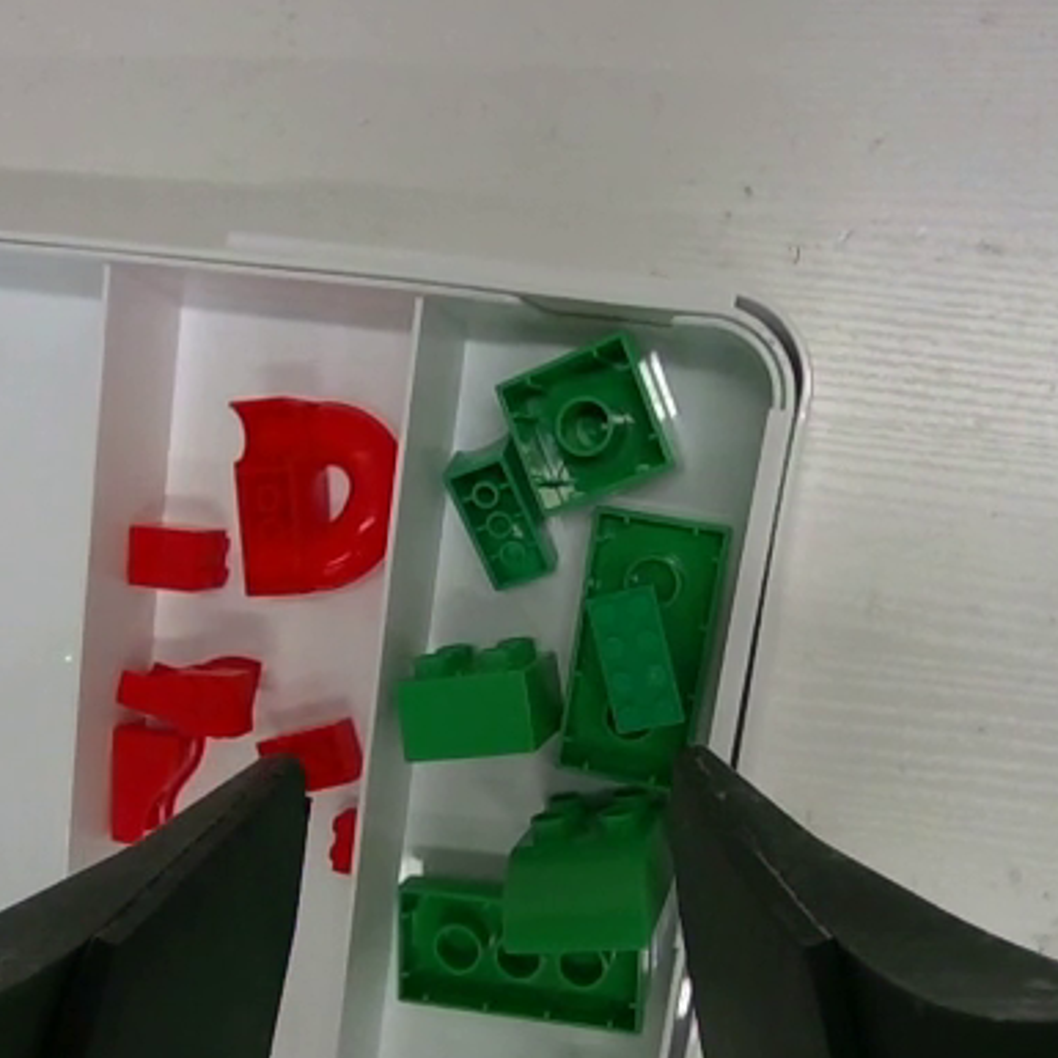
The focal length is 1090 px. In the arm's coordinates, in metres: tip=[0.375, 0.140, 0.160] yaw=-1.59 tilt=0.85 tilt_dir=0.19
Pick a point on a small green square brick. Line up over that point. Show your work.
Small green square brick: at (633, 652)
Spot straight below the gripper: (607, 697)
Offset right in the image ~ 0.006 m
Offset up in the image ~ 0.010 m
Image right, in the arm's axes = (cos(yaw), sin(yaw)) = (cos(-1.59), sin(-1.59)) = (-0.019, -1.000)
Image up, in the arm's axes = (-sin(yaw), cos(yaw)) = (1.000, -0.019)
Move = offset right * image right + offset up * image up = 0.006 * (-0.019, -1.000) + 0.010 * (1.000, -0.019) = (0.010, -0.006) m
Goal = tip + move = (0.375, 0.140) + (0.010, -0.006) = (0.385, 0.134) m
Distance to move = sqrt(0.010**2 + (-0.006)**2) = 0.012 m
Lined up before moving (within 0.02 m)? 0.012 < 0.02, so yes
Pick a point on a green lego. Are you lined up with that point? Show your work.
Green lego: at (589, 413)
Spot straight below the gripper: (607, 697)
Offset right in the image ~ -0.004 m
Offset up in the image ~ 0.064 m
Image right, in the arm's axes = (cos(yaw), sin(yaw)) = (cos(-1.59), sin(-1.59)) = (-0.019, -1.000)
Image up, in the arm's axes = (-sin(yaw), cos(yaw)) = (1.000, -0.019)
Move = offset right * image right + offset up * image up = -0.004 * (-0.019, -1.000) + 0.064 * (1.000, -0.019) = (0.064, 0.003) m
Goal = tip + move = (0.375, 0.140) + (0.064, 0.003) = (0.439, 0.143) m
Distance to move = sqrt(0.064**2 + 0.003**2) = 0.064 m
Lined up (within 0.02 m)? 0.064 >= 0.02, so no
